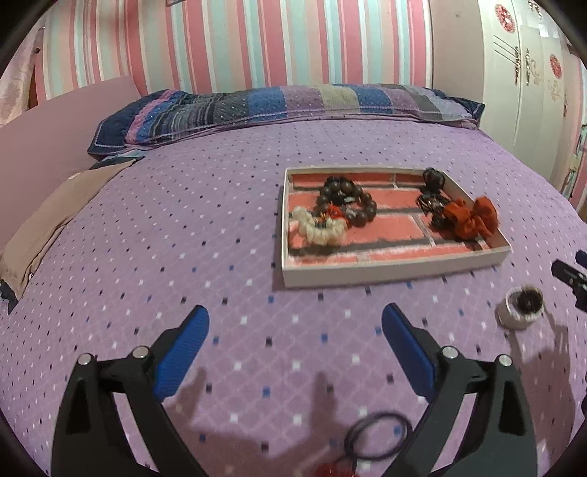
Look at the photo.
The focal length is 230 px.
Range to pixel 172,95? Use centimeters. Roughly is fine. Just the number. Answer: 113
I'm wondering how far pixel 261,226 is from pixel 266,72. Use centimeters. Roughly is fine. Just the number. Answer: 145
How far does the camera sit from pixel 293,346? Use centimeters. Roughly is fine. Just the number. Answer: 20
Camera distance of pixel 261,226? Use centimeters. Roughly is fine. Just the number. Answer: 34
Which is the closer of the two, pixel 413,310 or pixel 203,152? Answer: pixel 413,310
